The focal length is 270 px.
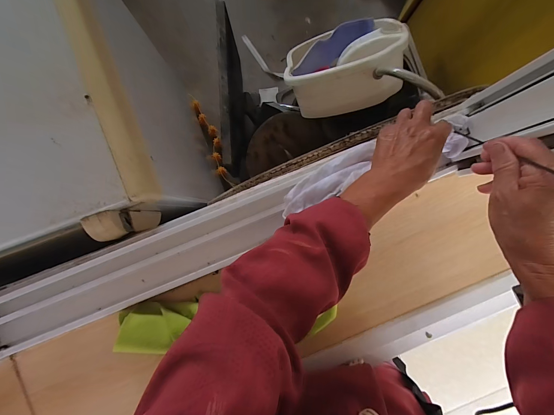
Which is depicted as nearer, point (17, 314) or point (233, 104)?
point (17, 314)

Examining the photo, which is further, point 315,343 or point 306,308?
point 315,343

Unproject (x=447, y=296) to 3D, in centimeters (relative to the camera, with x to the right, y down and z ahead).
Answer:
(26.2, 13.6, 41.2)

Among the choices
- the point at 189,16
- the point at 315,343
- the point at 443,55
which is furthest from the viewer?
the point at 189,16

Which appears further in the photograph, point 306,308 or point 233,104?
point 233,104

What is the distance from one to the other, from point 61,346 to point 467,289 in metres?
0.602

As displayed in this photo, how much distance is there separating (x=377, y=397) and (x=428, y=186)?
11.35 inches

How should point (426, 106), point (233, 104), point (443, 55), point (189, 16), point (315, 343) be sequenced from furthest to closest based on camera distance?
1. point (189, 16)
2. point (443, 55)
3. point (233, 104)
4. point (315, 343)
5. point (426, 106)

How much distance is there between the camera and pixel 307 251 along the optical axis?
0.773 feet

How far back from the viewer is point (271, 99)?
3.806 ft

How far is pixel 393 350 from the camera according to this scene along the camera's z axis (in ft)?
1.371

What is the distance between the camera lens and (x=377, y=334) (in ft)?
1.321

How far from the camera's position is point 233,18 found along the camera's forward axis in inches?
48.71

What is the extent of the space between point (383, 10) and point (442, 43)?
1.325ft

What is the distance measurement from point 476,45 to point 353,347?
984 millimetres

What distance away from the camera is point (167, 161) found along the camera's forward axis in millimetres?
653

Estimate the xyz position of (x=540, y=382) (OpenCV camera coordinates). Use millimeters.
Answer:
(223, 148, 227)

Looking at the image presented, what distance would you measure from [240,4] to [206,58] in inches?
11.47

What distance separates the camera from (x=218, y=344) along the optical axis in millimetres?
192

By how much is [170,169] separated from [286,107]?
1.947 ft

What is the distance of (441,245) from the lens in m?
0.404

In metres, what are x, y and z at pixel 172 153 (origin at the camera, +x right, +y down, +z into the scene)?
(-0.267, -0.138, 0.685)

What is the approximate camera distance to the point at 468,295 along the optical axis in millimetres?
409
